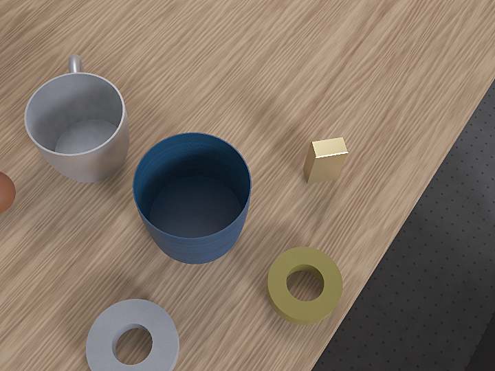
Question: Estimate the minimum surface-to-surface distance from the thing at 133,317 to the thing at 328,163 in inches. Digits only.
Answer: 6.9

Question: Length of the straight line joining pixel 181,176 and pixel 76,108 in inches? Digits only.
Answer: 4.8

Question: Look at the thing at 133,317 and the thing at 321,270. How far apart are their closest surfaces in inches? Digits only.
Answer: 3.2

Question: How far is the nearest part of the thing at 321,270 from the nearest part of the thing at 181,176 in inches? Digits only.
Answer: 1.5

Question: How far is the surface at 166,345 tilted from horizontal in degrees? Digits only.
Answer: 0

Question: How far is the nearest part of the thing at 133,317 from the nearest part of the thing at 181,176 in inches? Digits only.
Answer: 1.7

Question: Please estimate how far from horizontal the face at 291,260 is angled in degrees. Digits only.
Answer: 0

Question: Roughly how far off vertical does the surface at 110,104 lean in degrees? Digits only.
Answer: 6

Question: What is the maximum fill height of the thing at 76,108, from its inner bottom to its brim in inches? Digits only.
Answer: 2.5

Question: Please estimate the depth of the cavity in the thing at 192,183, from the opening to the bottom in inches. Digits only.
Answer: 2.8

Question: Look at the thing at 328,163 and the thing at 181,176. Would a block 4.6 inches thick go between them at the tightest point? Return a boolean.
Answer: false

